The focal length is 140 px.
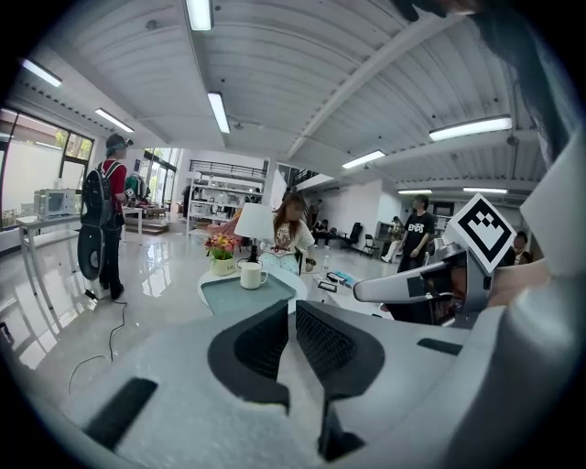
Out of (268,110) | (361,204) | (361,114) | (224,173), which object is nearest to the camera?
(361,114)

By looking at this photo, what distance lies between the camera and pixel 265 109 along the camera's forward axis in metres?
2.041

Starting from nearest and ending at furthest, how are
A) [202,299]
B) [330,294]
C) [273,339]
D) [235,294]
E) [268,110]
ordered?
[273,339]
[202,299]
[235,294]
[330,294]
[268,110]

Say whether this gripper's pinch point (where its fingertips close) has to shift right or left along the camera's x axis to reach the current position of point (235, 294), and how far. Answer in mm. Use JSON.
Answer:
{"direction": "left", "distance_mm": 227}

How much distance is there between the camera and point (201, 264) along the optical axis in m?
2.043

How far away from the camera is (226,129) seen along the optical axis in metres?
2.206

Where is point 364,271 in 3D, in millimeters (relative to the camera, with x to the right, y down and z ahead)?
(1753, 919, 3097)

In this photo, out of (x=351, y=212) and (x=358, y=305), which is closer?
(x=358, y=305)

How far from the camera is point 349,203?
17.728 feet

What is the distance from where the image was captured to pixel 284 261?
1217mm

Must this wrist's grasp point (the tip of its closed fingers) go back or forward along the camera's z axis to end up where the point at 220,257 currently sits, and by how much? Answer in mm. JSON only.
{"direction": "forward", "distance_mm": 506}

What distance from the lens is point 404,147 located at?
2.225m

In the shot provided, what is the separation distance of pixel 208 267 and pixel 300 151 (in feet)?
12.342

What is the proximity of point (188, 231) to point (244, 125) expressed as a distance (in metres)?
2.916

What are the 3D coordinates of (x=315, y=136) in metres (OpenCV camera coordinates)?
(0.514, -2.260, 2.772)

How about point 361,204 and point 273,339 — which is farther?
point 361,204

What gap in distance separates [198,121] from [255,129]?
1338 millimetres

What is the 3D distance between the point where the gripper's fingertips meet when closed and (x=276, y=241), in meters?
1.175

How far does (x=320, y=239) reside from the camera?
4.991m

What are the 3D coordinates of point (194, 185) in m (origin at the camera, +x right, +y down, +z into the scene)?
(-2.552, -1.262, 3.036)

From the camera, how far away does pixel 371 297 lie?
0.391ft

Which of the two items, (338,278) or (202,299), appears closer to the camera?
(202,299)

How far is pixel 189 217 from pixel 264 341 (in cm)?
420.9

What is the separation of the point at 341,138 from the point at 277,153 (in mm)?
2016

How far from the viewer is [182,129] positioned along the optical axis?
243.4 centimetres

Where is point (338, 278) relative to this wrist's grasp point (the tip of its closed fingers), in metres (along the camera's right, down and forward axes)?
(0.431, 0.382, 1.160)

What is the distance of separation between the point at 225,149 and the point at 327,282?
4357 millimetres
